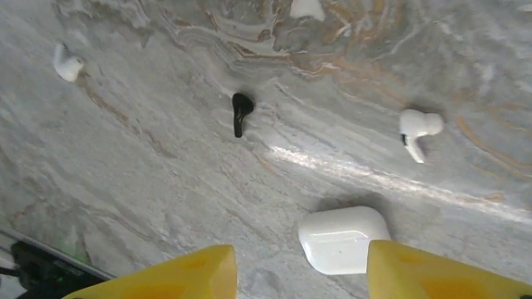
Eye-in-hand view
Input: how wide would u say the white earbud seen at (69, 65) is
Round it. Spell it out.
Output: two centimetres
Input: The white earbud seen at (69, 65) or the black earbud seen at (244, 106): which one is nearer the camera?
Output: the black earbud
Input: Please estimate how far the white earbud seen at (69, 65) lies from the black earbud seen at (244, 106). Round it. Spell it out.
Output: seventeen centimetres
